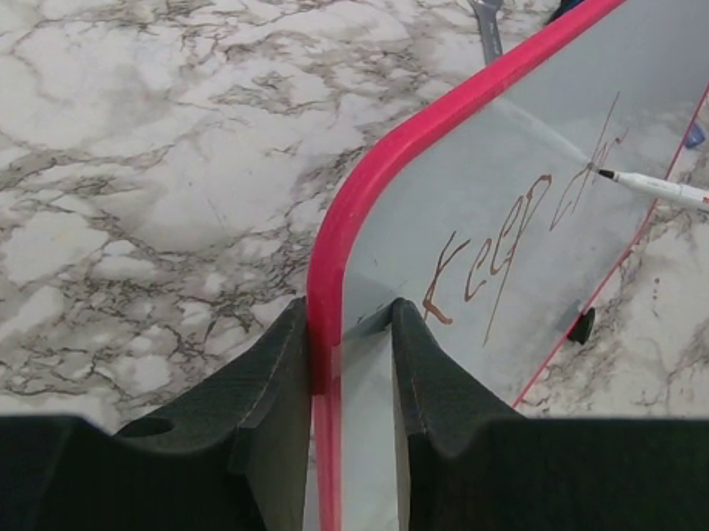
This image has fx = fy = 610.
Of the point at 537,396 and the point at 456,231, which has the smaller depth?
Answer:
the point at 456,231
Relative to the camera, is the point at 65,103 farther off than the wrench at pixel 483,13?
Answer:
no
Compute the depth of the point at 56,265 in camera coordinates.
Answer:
approx. 359 mm
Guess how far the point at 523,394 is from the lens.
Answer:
approx. 427 mm
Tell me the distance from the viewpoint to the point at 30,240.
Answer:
approx. 360 mm
